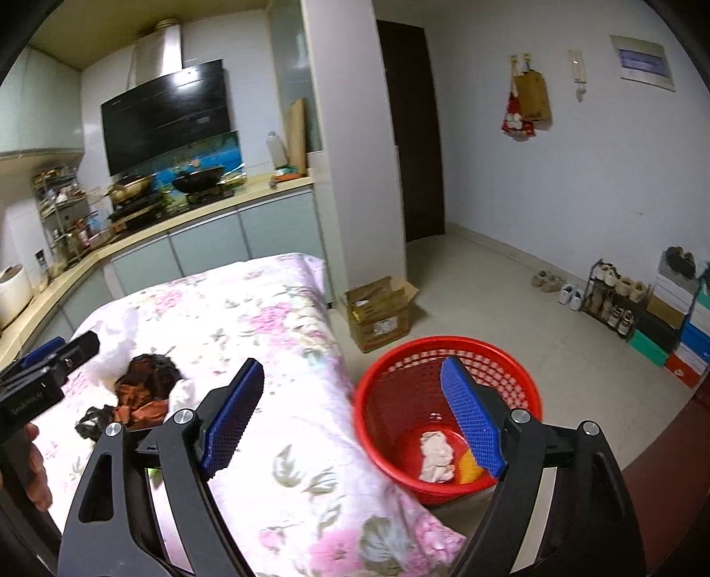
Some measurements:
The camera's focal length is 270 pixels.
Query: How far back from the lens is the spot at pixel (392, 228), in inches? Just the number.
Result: 48.7
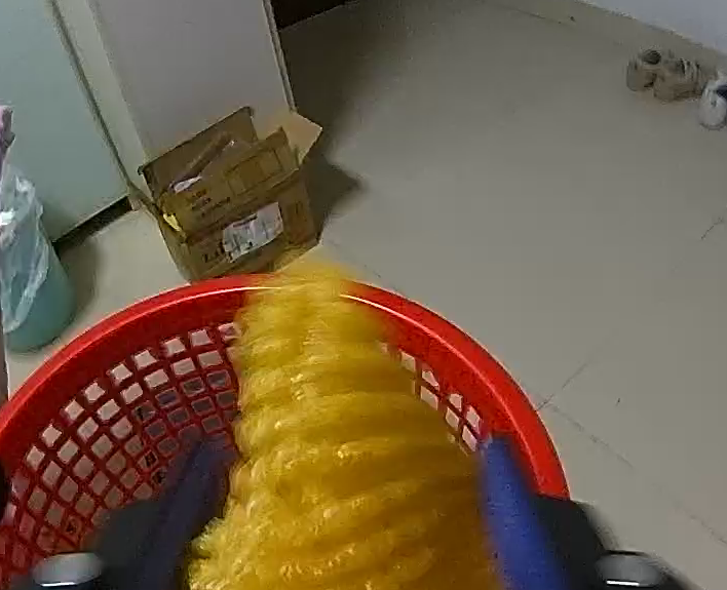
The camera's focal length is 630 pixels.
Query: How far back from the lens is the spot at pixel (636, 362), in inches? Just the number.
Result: 37.8
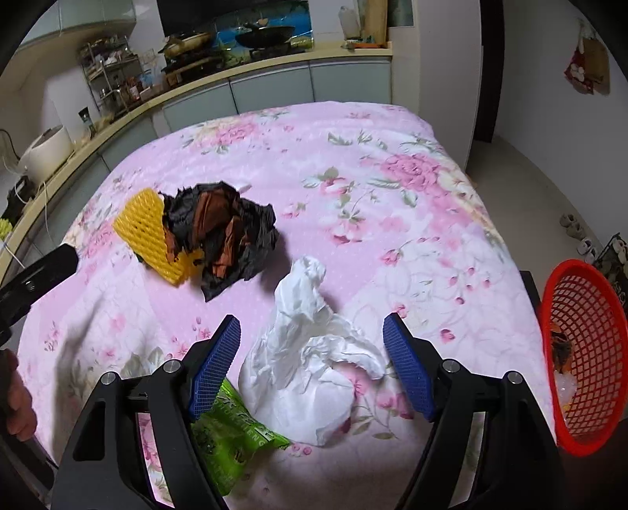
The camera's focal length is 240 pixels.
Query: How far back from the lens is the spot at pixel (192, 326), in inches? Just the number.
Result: 5.9
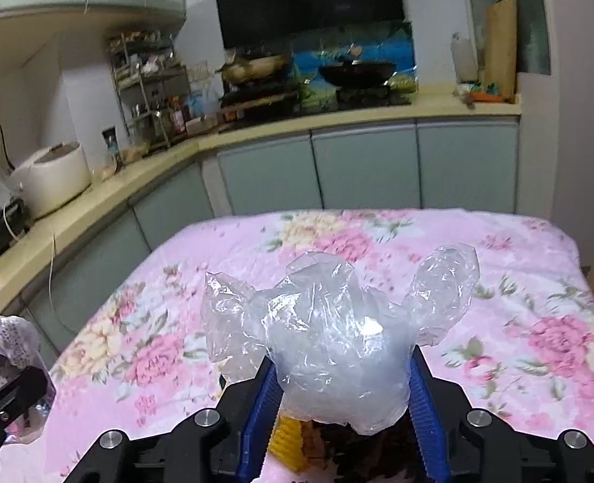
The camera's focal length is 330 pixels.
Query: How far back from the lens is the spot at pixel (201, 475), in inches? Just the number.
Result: 2.1
